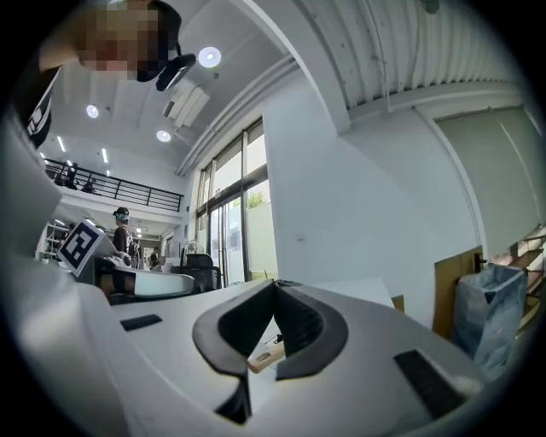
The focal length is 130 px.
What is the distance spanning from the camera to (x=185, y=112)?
9.632 ft

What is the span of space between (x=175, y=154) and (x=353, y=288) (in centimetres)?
737.6

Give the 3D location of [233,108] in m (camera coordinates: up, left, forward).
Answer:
(2.977, 1.110, 2.898)

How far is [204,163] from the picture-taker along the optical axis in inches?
178.51

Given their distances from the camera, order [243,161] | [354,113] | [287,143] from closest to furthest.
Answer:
[354,113] → [287,143] → [243,161]

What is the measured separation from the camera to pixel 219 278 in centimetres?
128.4

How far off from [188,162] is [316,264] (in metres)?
5.876

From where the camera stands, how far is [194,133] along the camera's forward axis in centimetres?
390.9

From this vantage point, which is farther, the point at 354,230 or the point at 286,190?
the point at 286,190

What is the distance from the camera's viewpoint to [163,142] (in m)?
3.961

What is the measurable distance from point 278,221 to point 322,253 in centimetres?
70.0

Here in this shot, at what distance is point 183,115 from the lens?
3027mm

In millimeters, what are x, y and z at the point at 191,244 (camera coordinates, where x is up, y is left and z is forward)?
(-779, 2204, 3098)

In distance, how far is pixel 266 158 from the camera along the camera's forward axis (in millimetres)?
2096

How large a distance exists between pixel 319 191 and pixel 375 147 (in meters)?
0.828

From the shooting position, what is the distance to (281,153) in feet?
6.274

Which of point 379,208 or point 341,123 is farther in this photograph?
point 341,123
